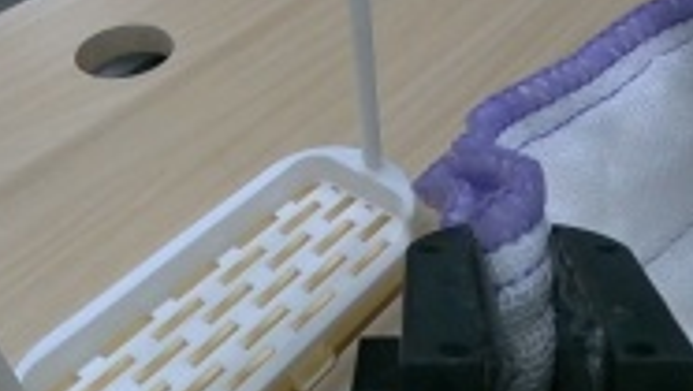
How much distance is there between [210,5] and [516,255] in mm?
394

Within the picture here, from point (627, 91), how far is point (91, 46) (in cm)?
37.1

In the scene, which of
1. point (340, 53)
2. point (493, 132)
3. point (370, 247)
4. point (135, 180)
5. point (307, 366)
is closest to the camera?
point (493, 132)

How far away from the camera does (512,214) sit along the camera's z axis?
0.345ft

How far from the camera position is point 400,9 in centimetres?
45.5

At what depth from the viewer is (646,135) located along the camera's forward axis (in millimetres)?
130

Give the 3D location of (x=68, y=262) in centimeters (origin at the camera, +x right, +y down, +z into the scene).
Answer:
(-10.8, 2.7, 33.2)

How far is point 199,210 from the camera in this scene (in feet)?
1.145

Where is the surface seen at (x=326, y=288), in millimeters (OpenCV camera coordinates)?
(-7, 34, 298)

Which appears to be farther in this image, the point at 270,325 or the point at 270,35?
the point at 270,35

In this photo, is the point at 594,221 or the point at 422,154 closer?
the point at 594,221

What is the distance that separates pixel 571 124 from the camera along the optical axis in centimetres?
12.7

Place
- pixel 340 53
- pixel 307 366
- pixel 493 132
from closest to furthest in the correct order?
pixel 493 132 < pixel 307 366 < pixel 340 53

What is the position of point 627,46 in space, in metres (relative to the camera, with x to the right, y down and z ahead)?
(0.047, -0.025, 0.131)

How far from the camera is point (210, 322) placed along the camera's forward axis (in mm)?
294

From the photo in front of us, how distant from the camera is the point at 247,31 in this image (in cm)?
44.6

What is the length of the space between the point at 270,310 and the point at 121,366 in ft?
0.173

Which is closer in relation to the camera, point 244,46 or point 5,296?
point 5,296

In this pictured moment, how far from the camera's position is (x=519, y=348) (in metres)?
0.096

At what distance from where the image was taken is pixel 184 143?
0.382 m

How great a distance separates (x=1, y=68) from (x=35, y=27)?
0.037 meters

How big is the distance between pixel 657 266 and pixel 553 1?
36.0 cm
